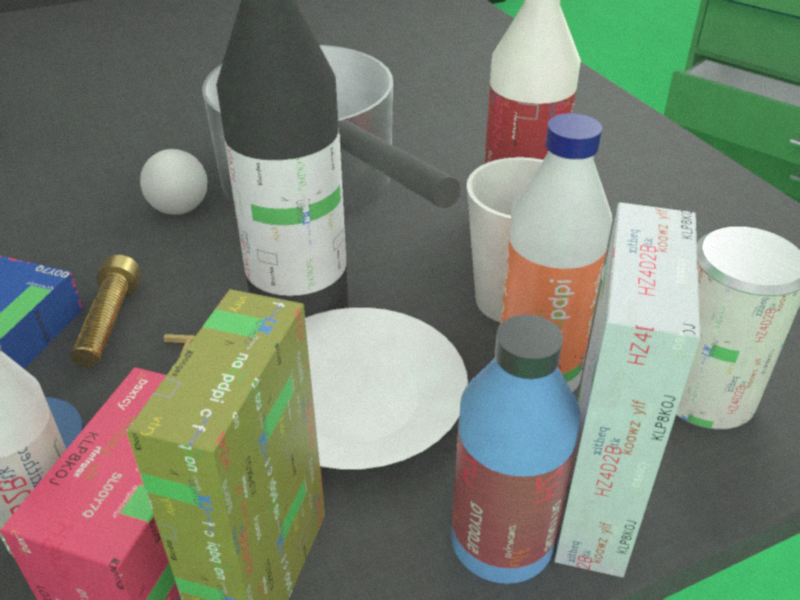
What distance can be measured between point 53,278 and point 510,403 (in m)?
0.386

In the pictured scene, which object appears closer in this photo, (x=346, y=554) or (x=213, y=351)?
(x=213, y=351)

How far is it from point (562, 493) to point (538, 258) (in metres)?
0.140

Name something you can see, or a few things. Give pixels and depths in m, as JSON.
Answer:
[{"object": "can", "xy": [739, 323], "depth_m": 0.470}, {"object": "box", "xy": [630, 383], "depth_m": 0.358}]

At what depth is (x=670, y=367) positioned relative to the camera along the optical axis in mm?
347

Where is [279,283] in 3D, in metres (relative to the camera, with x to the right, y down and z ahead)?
(-0.086, -0.012, 0.572)

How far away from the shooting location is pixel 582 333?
20.54 inches

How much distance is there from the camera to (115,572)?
0.375 metres

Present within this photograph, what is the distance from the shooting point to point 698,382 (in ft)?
1.672

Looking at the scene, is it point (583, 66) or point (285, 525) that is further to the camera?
point (583, 66)

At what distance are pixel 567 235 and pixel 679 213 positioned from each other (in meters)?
0.076

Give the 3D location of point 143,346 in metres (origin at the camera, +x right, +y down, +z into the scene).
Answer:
(-0.190, 0.034, 0.595)

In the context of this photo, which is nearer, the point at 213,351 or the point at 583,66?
the point at 213,351

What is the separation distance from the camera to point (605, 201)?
0.475 m

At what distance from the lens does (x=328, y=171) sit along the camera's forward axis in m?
0.532

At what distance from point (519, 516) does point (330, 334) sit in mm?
228

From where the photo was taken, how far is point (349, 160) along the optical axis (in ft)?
2.284

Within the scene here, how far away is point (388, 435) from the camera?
0.524 meters
